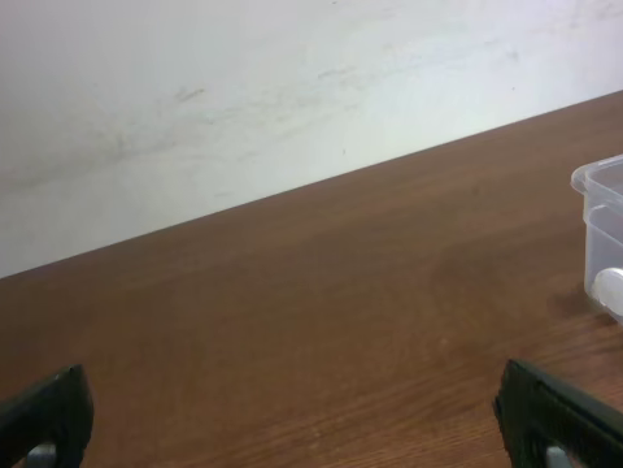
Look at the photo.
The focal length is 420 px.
Of the two, pixel (183,342) and pixel (46,196), the one nearest the camera is pixel (183,342).
The z-distance from the camera to pixel (351,393) is 29.5 centimetres.
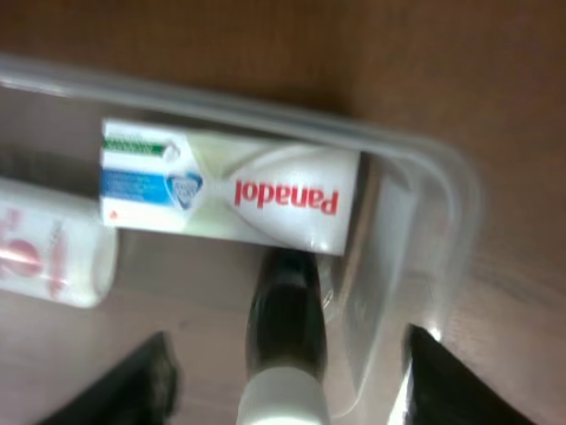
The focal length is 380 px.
Of the two, pixel (143,292) and pixel (63,197), the one nearest the camera is pixel (63,197).
The z-distance from the camera to pixel (446,326) is 23.2 centimetres.
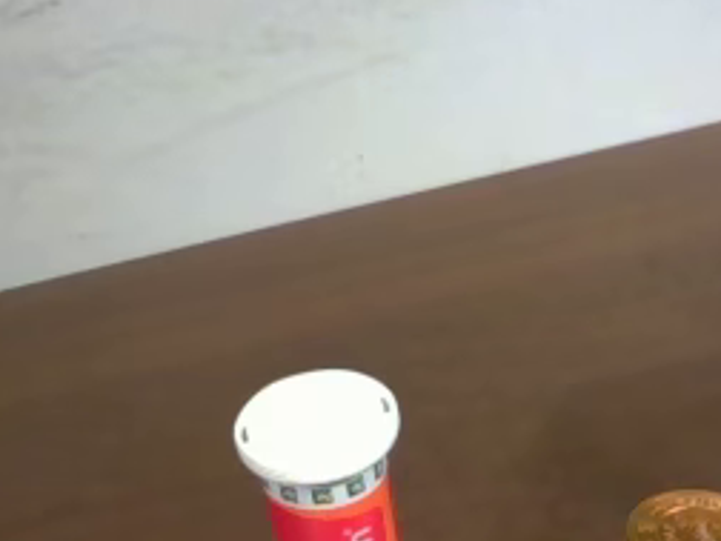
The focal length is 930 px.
Of the two, pixel (101,239) and pixel (121,387), the one nearest the camera is pixel (121,387).
The z-distance from the camera to pixel (628,350) is 44.4 centimetres.
